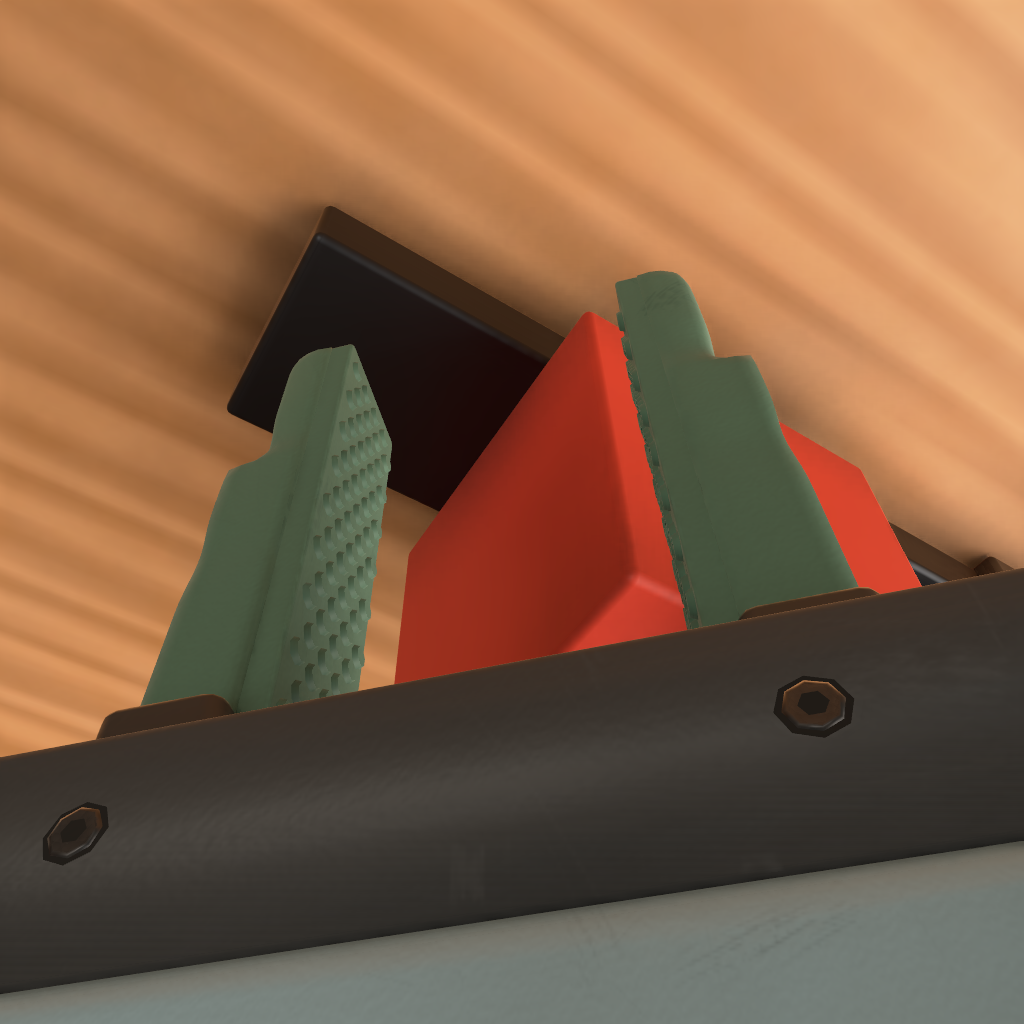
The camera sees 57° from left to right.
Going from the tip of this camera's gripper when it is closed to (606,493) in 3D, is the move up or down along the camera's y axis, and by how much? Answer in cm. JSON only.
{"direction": "down", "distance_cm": 2.0}

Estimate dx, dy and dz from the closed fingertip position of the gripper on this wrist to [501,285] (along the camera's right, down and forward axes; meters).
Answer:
(0.000, -0.035, 0.091)

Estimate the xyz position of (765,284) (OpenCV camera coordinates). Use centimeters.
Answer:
(6.5, -5.8, 24.3)

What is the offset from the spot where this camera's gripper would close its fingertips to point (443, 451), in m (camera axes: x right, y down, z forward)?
(-0.016, 0.007, 0.098)

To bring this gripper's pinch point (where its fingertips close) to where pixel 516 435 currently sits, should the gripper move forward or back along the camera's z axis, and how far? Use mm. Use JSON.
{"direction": "forward", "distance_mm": 78}

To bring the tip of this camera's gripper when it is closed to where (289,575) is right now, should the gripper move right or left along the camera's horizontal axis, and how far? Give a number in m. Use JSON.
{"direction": "left", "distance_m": 0.022}

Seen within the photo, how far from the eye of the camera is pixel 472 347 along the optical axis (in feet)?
0.76

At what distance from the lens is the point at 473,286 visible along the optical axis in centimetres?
24.0

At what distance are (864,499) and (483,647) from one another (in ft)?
0.36

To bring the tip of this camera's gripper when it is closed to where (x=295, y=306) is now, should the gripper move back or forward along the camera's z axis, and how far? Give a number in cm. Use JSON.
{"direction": "forward", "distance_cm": 7.2}

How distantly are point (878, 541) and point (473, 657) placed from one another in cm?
10.0

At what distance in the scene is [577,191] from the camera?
22.7 cm

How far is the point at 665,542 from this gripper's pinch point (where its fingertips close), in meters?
0.04

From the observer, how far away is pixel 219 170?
8.79 inches

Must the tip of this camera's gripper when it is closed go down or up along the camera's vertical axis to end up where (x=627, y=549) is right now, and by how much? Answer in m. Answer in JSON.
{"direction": "down", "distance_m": 0.029}

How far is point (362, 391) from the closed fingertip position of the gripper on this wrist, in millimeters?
22

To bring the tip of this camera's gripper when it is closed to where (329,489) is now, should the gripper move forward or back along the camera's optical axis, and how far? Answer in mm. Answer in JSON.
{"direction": "back", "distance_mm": 30}

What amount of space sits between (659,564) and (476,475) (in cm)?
9.5

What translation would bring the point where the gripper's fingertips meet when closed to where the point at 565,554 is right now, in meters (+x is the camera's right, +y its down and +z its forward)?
(0.012, 0.031, 0.023)

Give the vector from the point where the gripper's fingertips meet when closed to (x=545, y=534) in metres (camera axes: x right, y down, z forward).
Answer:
(0.009, 0.028, 0.036)
